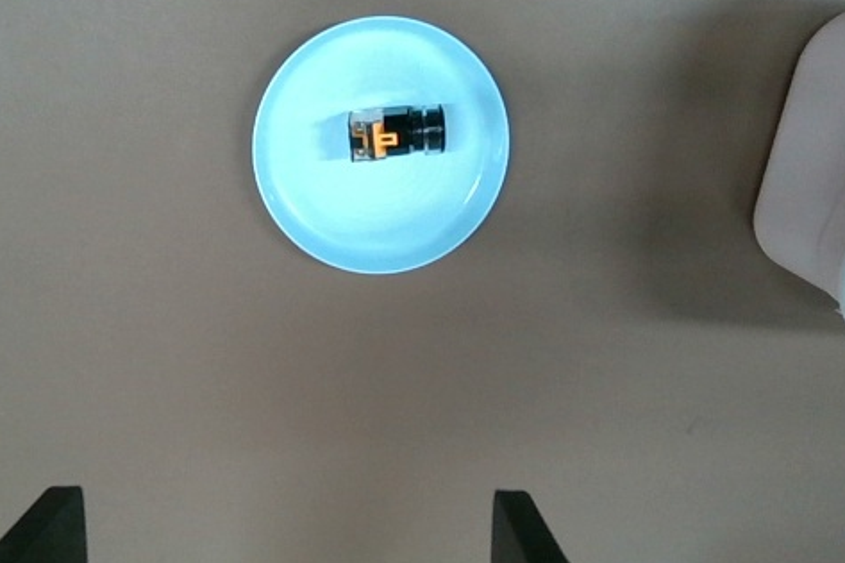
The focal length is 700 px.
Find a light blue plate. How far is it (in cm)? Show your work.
Position in the image: (388, 215)
Edge pixels: (380, 16), (380, 272)
Span in the image = 272 - 16 = 256 px
Real span ~ 18.7 cm
Depth = focal length * real span / span in the image = 700 * 18.7 / 256 = 51.1 cm
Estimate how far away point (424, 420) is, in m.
0.597
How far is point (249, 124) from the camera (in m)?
0.512
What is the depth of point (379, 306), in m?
0.562
